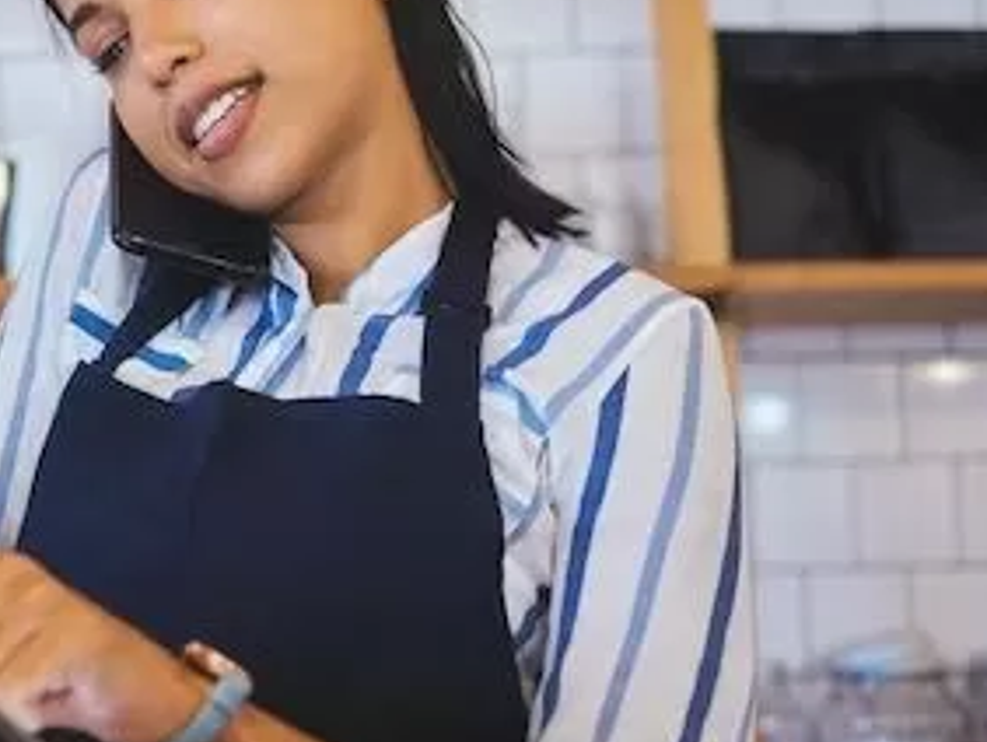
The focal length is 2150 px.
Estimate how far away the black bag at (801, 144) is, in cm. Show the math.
Edges: (787, 31), (809, 260)
Physical size: about 16.8 cm
Size in pixels = sqrt((809 - 787)^2 + (260 - 31)^2) = 230 px
Distance = focal length * physical size / size in pixels = 2150 * 16.8 / 230 = 157.0 cm
